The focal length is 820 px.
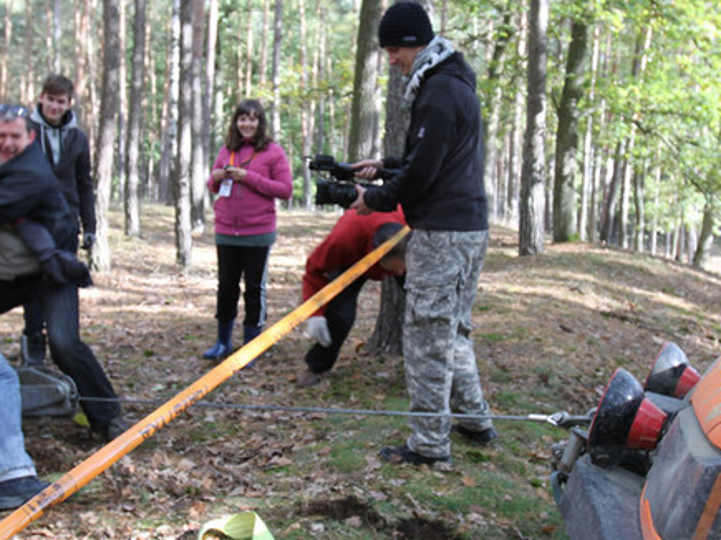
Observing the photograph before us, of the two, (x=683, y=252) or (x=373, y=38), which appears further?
(x=683, y=252)

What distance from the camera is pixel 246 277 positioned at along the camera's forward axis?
7.30m

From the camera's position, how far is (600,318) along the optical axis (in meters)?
10.8

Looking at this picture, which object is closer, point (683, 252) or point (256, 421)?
point (256, 421)

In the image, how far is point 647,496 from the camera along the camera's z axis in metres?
2.57

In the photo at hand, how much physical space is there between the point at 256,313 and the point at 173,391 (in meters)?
1.05

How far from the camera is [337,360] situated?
738 cm

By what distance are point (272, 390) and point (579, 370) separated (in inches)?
115

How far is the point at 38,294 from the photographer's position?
5.18m

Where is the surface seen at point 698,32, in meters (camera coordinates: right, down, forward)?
(6.39, -4.49, 15.38)

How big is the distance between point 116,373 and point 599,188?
3634cm

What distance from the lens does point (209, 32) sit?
28.0 m

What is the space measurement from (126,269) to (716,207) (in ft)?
43.1

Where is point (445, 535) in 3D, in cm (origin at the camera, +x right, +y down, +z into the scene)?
(42, 130, 400)

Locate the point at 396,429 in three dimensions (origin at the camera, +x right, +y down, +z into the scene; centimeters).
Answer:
(25, 109, 557)

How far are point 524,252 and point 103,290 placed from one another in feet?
28.0

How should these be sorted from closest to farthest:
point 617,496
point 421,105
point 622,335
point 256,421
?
1. point 617,496
2. point 421,105
3. point 256,421
4. point 622,335

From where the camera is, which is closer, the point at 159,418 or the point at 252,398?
the point at 159,418

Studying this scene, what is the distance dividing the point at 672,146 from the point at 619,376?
16.8 m

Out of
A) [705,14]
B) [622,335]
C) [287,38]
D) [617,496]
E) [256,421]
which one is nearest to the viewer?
[617,496]

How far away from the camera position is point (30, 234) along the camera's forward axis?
16.2 ft

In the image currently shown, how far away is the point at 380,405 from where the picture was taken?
237 inches

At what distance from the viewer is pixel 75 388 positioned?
5352mm
